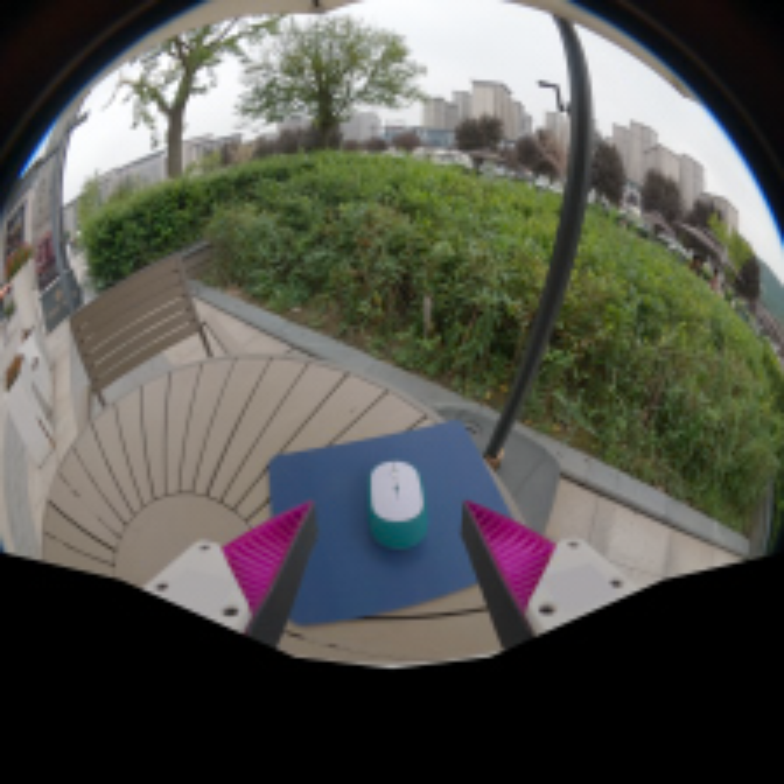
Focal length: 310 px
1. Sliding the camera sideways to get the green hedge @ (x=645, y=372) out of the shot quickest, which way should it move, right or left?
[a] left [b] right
a
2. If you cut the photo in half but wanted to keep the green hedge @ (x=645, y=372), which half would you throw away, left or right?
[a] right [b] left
b
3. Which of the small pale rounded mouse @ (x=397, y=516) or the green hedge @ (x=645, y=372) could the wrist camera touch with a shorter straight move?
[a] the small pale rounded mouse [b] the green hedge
a
